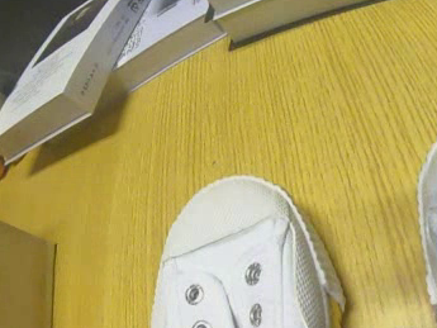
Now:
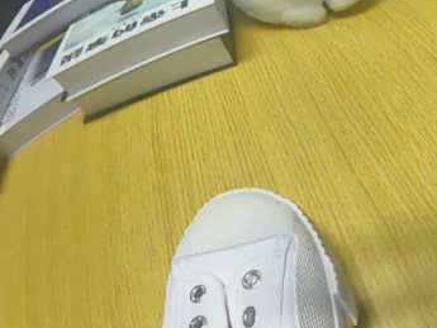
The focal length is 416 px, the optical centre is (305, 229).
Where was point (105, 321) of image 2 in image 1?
hidden
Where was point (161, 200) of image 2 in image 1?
[356, 130]
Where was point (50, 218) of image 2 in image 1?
[189, 154]
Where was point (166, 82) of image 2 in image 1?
[340, 5]
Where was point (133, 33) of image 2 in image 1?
out of view
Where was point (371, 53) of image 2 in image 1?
out of view
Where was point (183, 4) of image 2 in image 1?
out of view
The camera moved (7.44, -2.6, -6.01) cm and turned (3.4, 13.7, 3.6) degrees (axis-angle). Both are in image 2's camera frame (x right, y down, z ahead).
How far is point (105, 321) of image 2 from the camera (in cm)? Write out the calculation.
Same point in image 1: hidden, so can't triangulate
Estimated depth ≈ 25.4 cm
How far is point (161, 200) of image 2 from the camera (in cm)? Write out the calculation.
Same point in image 1: (356, 130)
Lens distortion: too large to triangulate
Estimated depth ≈ 28.7 cm
